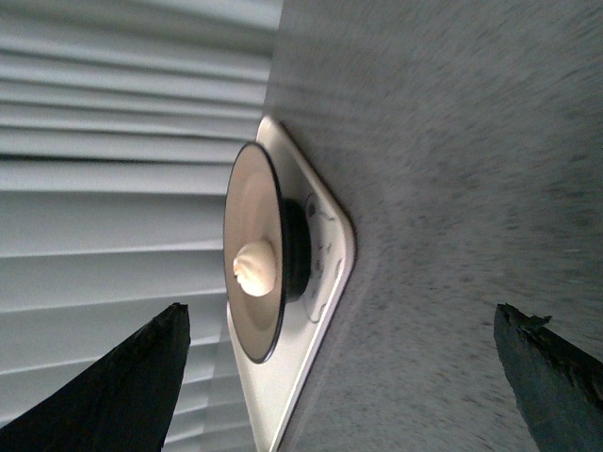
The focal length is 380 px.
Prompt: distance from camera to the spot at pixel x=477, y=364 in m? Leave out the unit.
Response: 0.19

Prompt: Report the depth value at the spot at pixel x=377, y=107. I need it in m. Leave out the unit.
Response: 0.26

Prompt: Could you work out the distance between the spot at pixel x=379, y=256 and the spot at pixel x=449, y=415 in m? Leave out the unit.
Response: 0.11

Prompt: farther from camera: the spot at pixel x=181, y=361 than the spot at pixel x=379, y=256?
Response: No.

